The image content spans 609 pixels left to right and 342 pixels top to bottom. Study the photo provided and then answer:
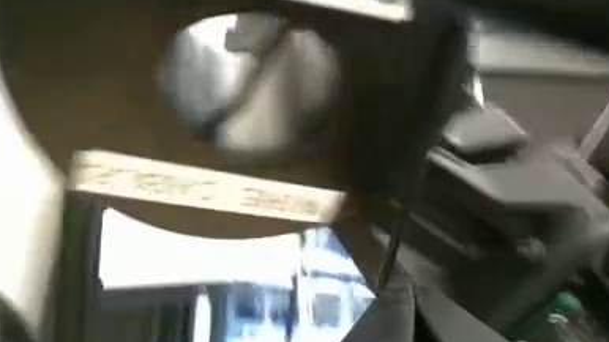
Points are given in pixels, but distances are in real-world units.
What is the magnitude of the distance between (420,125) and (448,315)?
1.72 inches

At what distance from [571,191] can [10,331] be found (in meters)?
2.068

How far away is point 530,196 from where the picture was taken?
0.104 metres

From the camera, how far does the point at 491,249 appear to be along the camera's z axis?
0.112m

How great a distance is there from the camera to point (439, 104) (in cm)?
10.6

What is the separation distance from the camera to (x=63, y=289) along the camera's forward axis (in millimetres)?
559

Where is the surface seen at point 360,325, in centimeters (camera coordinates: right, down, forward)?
(0.9, 2.5, 8.2)

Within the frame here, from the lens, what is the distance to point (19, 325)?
1.801 metres

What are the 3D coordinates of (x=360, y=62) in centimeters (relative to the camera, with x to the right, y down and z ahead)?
(1.3, -2.3, 11.3)

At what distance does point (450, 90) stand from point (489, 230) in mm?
34

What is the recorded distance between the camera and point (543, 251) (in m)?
0.103

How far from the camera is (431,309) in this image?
8.8cm

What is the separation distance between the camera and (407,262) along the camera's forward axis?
0.118 m

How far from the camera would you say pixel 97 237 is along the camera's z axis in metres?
0.569

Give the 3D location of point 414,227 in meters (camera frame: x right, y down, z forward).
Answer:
(0.026, 0.013, 0.117)

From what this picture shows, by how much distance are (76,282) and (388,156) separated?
526 millimetres
